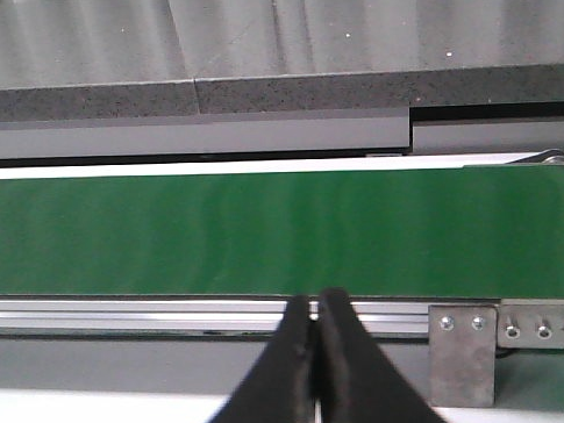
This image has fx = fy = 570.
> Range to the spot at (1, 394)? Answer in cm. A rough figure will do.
Measured from the camera, the spot at (1, 394) is 37 centimeters away.
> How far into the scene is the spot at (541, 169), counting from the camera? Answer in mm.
The estimated depth of the spot at (541, 169) from the camera is 395 millimeters.
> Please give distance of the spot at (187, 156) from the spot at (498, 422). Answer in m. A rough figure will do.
The distance of the spot at (187, 156) from the spot at (498, 422) is about 0.45 meters.
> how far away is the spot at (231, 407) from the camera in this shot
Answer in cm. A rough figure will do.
The camera is separated from the spot at (231, 407) by 8 centimeters.
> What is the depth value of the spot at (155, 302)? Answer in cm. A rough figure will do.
The range from the camera to the spot at (155, 302) is 32 centimeters.
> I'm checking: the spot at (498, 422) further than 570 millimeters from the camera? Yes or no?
no
